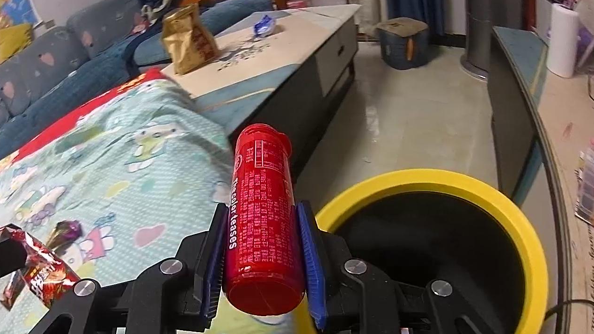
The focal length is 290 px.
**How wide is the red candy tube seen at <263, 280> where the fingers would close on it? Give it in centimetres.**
2.5 centimetres

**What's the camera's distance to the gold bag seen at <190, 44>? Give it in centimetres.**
103.4 centimetres

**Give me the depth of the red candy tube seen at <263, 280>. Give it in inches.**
3.1 inches

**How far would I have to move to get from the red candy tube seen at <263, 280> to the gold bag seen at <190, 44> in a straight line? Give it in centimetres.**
107.7 centimetres

